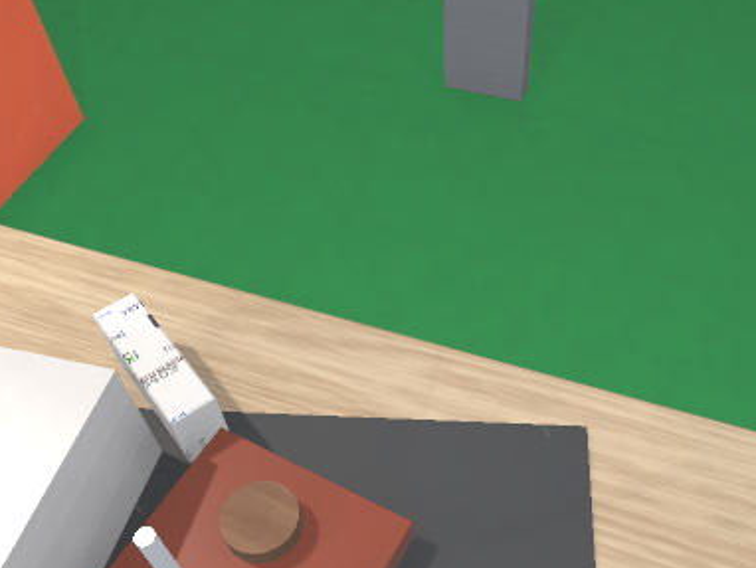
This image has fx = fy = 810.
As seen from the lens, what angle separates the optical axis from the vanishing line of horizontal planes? roughly 48 deg
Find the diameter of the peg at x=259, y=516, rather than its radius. roughly 0.03 m
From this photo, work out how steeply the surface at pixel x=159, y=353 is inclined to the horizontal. roughly 0 deg
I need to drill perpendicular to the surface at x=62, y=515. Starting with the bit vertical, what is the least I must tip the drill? roughly 90 deg
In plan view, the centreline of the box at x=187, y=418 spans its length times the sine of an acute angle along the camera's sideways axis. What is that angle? roughly 32 deg
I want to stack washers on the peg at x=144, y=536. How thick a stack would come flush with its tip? roughly 0.06 m
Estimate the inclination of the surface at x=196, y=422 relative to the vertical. roughly 1 deg
